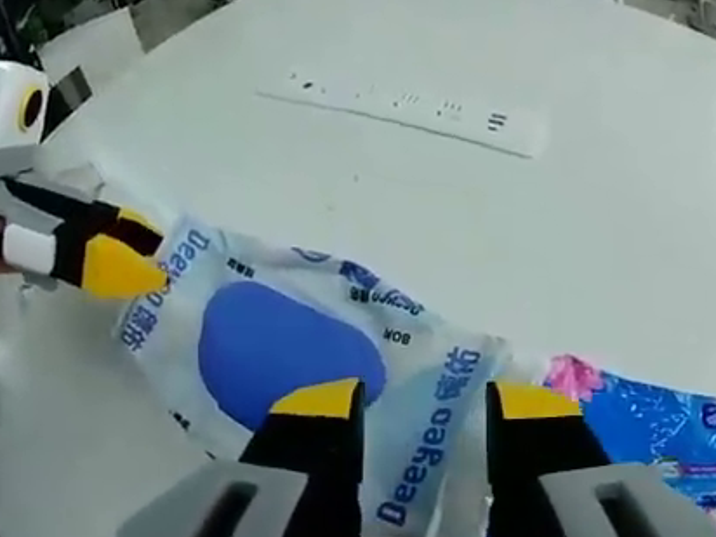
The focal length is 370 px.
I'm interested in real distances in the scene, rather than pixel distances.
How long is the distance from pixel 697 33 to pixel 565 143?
2.042ft

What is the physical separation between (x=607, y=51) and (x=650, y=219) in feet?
0.995

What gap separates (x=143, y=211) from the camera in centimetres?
28.5

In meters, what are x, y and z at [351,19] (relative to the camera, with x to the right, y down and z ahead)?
(-0.022, -0.361, 0.451)

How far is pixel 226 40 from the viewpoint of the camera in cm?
49.4

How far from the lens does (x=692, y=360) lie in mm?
141

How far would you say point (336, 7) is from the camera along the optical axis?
498mm

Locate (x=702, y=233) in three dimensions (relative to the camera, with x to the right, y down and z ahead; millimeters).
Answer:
(247, -15, 178)

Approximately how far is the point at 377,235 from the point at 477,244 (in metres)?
0.062

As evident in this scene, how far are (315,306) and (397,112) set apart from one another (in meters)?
0.193

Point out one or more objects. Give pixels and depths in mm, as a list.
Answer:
- long power strip (416, 108): 297 mm
- glossy blue tissue packet (659, 442): 119 mm
- smooth white worktop (676, 178): 208 mm

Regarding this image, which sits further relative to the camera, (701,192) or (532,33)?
(532,33)

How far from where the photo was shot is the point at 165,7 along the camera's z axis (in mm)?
3389

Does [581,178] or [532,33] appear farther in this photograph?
[532,33]

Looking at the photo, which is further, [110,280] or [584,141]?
[584,141]

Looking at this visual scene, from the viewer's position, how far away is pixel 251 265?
0.722 ft

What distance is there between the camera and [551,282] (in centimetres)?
19.0

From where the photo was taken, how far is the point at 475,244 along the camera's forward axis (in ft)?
0.701
